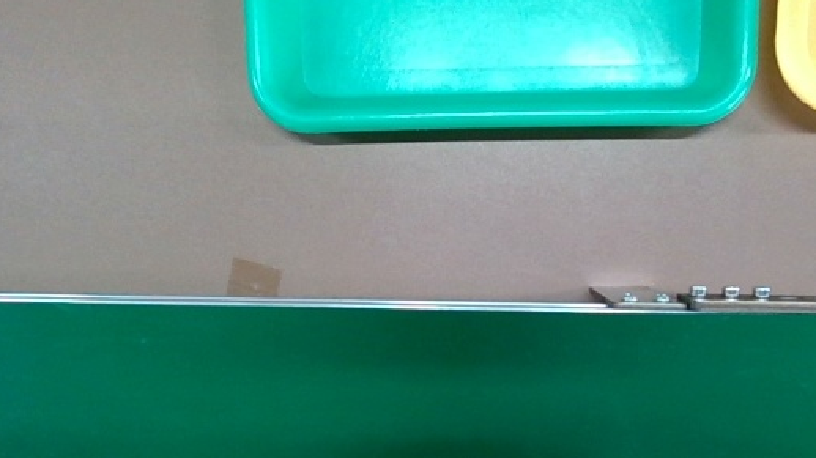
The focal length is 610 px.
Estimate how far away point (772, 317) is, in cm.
26.8
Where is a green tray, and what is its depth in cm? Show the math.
Pixel: (383, 29)
Opposite edges: (248, 29), (755, 29)
Span in pixels = 755 − 248 = 507 px
Physical span ≈ 25.0 cm
Distance from the camera = focal length × physical span ÷ span in pixels = 610 × 25.0 ÷ 507 = 30.1 cm
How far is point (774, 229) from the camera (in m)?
0.33
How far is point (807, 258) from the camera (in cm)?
33.0
